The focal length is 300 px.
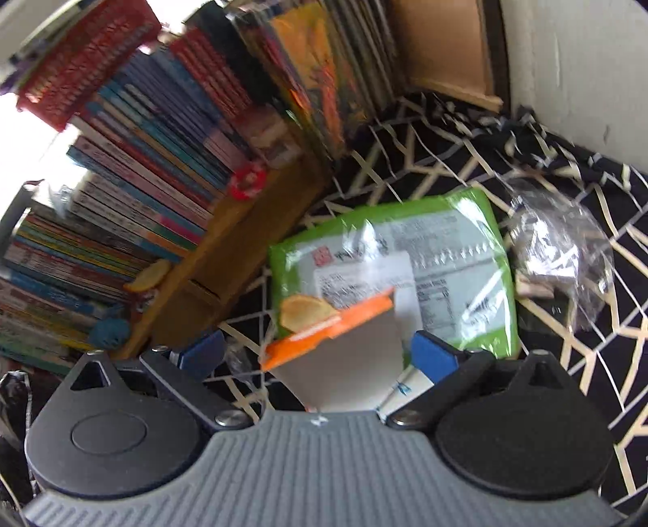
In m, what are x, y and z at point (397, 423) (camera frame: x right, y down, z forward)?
(0.016, 0.035, 0.056)

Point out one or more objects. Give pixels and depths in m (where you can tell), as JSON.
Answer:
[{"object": "clear crumpled wrapper", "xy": [563, 251]}, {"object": "green snack packet", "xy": [405, 264], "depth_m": 0.281}]

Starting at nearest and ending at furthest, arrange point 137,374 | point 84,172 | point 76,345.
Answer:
point 137,374 → point 84,172 → point 76,345

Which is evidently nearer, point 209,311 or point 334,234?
point 334,234

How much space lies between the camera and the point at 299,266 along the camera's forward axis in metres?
0.312

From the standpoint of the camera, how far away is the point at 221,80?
12.02 inches

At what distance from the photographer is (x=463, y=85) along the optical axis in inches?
13.13

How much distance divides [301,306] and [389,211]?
135 mm

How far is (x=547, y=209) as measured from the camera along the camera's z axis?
0.226 meters

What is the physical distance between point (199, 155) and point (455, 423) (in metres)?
0.374

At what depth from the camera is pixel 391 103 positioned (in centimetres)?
40.1

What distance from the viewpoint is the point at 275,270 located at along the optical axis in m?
0.326

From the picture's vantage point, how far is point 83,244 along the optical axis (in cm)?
28.8

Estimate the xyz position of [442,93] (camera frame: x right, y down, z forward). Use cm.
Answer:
(17.9, -24.6, 37.2)

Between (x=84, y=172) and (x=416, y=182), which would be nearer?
(x=84, y=172)

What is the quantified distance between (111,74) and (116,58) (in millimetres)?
19

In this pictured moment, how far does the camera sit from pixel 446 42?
0.293 metres

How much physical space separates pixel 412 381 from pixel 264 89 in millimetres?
368
